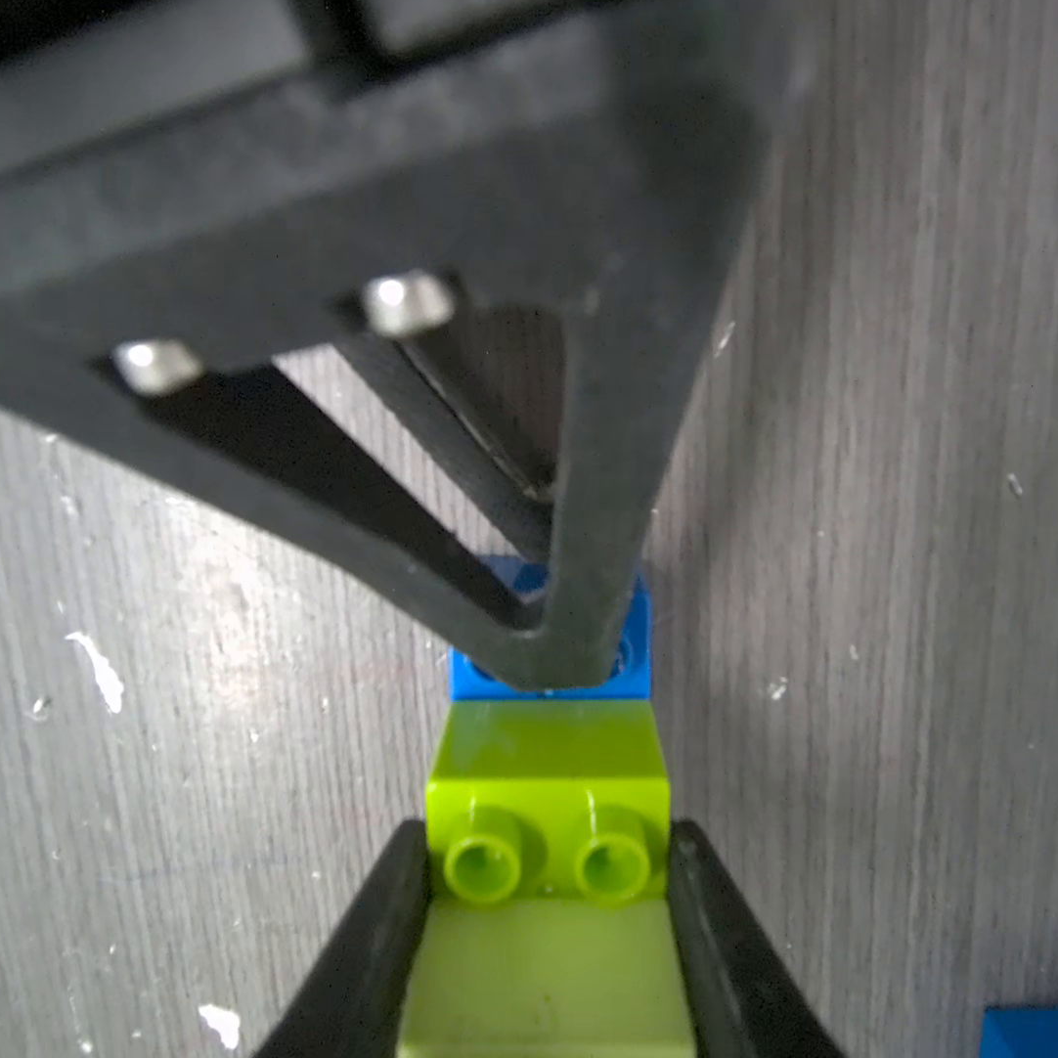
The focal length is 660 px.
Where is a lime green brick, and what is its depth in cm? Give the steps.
Pixel: (551, 786)
Edges: (426, 803), (669, 801)
Apparent size = sqrt((669 - 426)^2 + (803 - 801)^2) = 243 px
Real size ≈ 3.2 cm
Depth = focal length * real size / apparent size = 660 * 3.2 / 243 = 8.7 cm
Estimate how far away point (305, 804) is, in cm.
12.7
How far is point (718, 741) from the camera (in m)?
0.123
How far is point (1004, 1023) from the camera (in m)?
0.131
